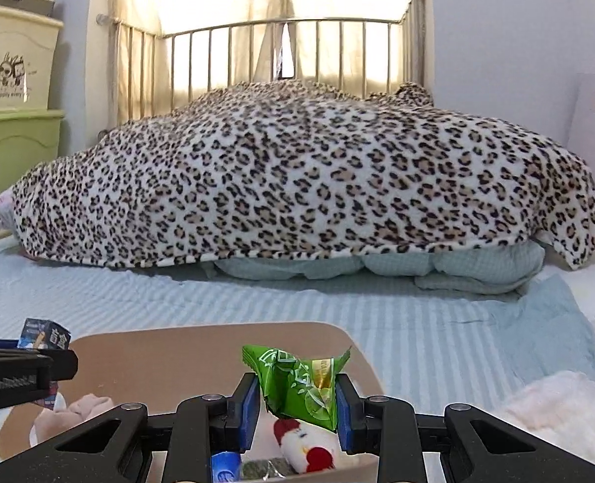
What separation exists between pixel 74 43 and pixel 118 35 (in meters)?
0.257

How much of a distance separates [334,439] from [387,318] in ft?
1.076

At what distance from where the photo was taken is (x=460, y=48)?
1127mm

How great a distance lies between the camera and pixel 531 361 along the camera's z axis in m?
0.459

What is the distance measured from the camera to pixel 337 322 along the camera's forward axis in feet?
1.923

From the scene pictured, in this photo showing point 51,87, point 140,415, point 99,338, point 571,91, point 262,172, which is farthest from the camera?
point 51,87

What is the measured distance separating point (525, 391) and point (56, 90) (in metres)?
1.925

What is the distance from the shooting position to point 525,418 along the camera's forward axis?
24.3 centimetres

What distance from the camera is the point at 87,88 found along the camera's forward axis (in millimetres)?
1400

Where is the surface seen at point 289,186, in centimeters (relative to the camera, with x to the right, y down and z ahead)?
(-1.4, -10.1, 66.9)

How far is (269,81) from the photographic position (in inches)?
75.10

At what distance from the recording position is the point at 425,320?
0.585 metres

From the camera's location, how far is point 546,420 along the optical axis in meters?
0.229

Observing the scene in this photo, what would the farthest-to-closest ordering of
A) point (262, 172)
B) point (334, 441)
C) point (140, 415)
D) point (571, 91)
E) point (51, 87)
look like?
point (51, 87) → point (571, 91) → point (262, 172) → point (334, 441) → point (140, 415)

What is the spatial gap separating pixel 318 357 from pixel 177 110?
1.540 m

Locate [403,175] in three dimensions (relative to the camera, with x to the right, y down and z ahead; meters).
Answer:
(0.186, -0.120, 0.636)

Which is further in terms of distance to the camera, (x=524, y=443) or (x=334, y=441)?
(x=334, y=441)

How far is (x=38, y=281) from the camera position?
732 millimetres

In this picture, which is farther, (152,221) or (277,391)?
(152,221)

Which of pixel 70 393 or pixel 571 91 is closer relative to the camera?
pixel 70 393

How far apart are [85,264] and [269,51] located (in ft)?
5.128

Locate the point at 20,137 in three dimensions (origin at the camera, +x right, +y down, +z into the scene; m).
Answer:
(-1.076, -0.460, 1.119)

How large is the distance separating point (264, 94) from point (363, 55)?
72.9 centimetres
